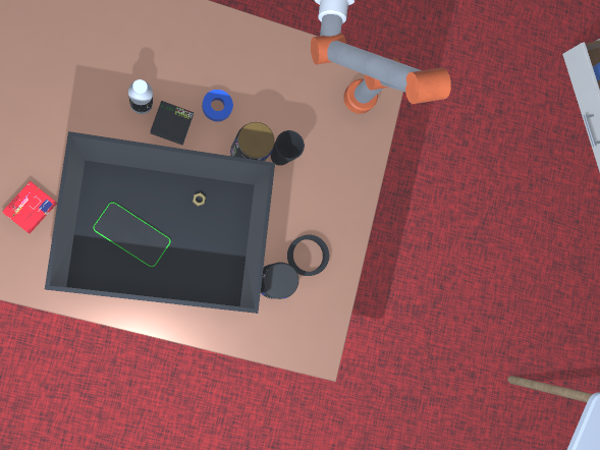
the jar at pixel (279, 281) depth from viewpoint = 1.3 meters
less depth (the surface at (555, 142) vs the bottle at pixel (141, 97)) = The bottle at pixel (141, 97)
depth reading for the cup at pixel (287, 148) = 1.5 meters
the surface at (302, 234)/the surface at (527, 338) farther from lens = The surface at (527, 338)
